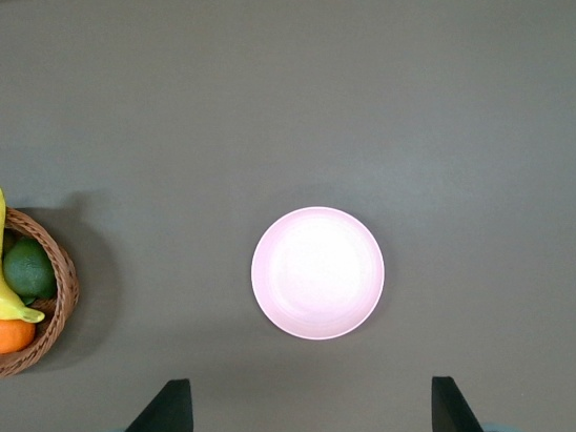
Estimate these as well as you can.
Operator: width of the pink plate? Reply in plain English.
Robot: Approximately 19.7 centimeters.
